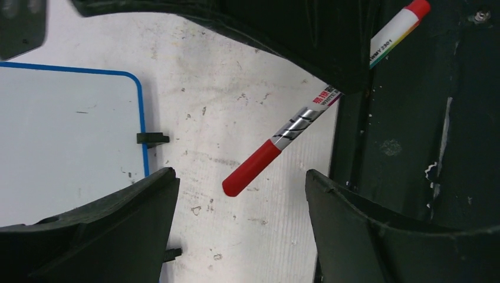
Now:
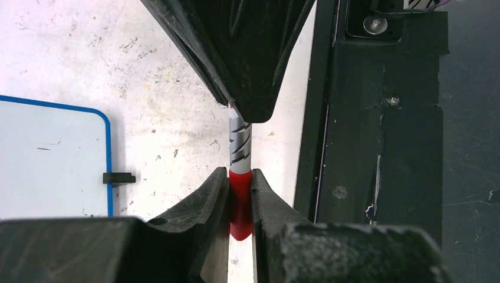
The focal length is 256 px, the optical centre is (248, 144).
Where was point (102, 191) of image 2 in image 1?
[138, 151]
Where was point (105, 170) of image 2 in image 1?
[140, 131]
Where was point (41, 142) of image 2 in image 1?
[79, 106]
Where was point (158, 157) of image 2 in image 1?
[188, 115]
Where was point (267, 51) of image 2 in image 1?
moved
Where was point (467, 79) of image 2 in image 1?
out of view
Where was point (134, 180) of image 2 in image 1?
[167, 140]
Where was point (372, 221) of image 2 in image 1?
[434, 184]
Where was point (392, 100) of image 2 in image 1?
[477, 16]
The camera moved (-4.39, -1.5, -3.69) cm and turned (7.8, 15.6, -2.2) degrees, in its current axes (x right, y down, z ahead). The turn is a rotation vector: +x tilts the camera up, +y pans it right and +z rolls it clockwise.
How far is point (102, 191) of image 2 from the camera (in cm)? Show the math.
In image 1: (138, 151)
Lens distortion: small
With the camera's turn undone = (138, 151) rotated by (-7.8, -15.6, 2.2) degrees = (38, 184)
Disparity in x = 38 - 102 = -64 px
Pixels from centre = 38 - 248 = -210 px
Depth = (focal length * move right - pixels from centre * move ahead) / disparity = (256 * (-4.39) - (-210) * (-3.69)) / (-64) = (-1123.84 - 774.9) / (-64) = -1898.74 / (-64) = 29.7 cm
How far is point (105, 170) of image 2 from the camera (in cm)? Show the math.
In image 1: (140, 131)
Lens distortion: small
With the camera's turn undone = (140, 131) rotated by (-7.8, -15.6, 2.2) degrees = (44, 161)
Disparity in x = 44 - 105 = -61 px
Pixels from centre = 44 - 248 = -204 px
Depth = (focal length * move right - pixels from centre * move ahead) / disparity = (256 * (-4.39) - (-204) * (-3.69)) / (-61) = (-1123.84 - 752.76) / (-61) = -1876.6 / (-61) = 30.8 cm
